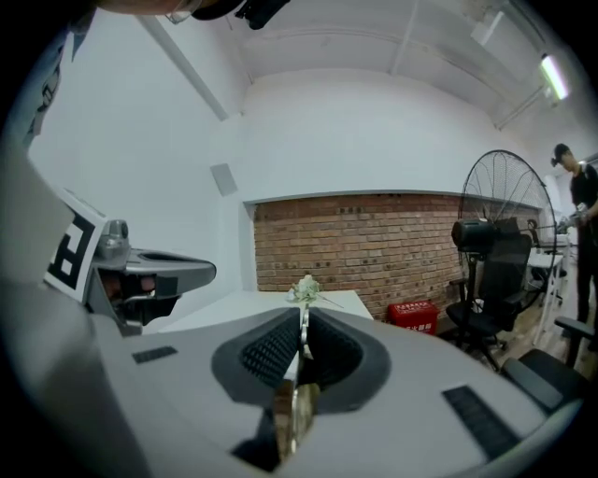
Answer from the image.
### What's the camera's distance to the table @ (243,302)? Round it. Tell me briefly.
The depth at the table @ (243,302) is 70 cm.

### What's the camera's distance to the surface at (330,277)? Round it. Tell me briefly.
The depth at the surface at (330,277) is 105 cm.

### What's the camera's distance to the surface at (294,135)? Round it. Tell me briefly.
The depth at the surface at (294,135) is 102 cm.

